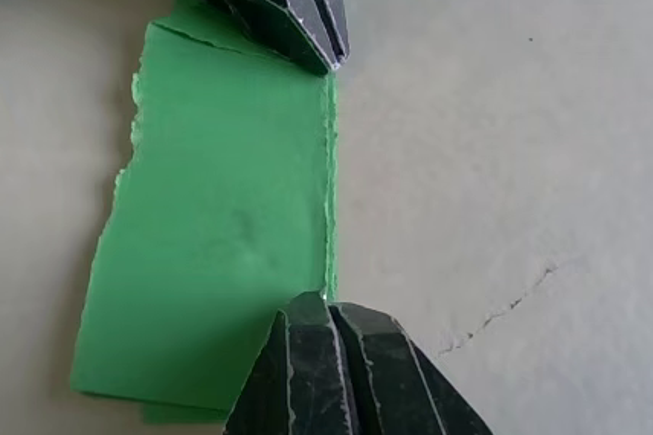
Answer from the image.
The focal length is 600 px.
[request] What does the green paper at pixel (220, 226) measure across (centimeters)? Answer in a sentence.
[reply] To grasp the green paper at pixel (220, 226), the gripper must open about 4.1 cm.
[request] Give the depth of the green paper at pixel (220, 226) relative to the camera. I need it in centimeters. Answer in a sentence.
[reply] By my estimate, the green paper at pixel (220, 226) is 11.0 cm from the camera.
